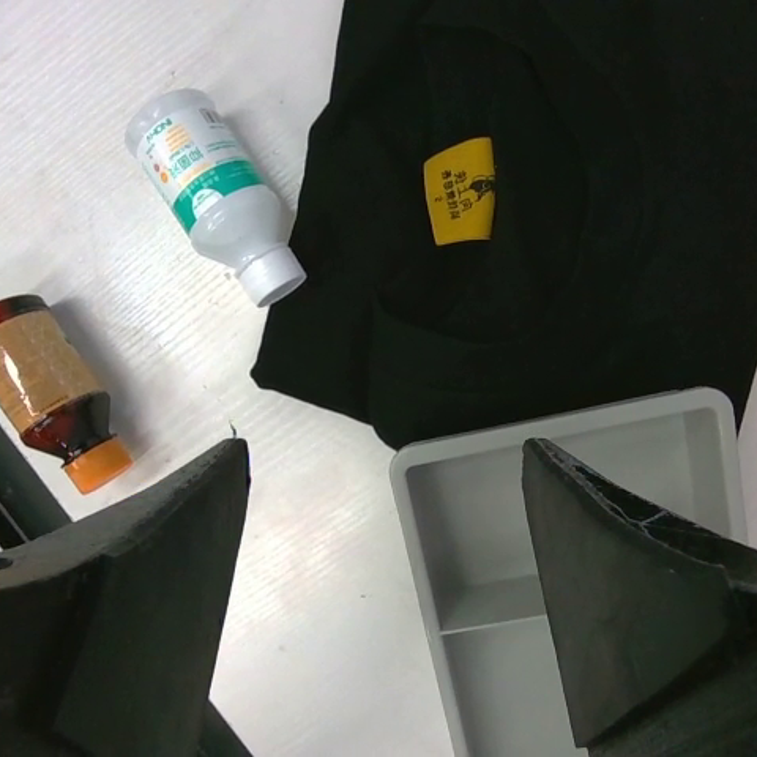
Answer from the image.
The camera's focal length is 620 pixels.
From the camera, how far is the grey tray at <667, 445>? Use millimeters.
290 mm from the camera.
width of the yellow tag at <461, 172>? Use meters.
Close to 0.030 m.
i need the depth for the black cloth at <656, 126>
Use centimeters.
Somewhere near 27.4 cm.
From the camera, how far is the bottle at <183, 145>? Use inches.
About 10.7 in from the camera.
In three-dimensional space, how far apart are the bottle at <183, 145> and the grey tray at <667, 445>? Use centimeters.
About 26.1 cm, straight-line.
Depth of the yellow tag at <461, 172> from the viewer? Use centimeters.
Roughly 27.0 cm.
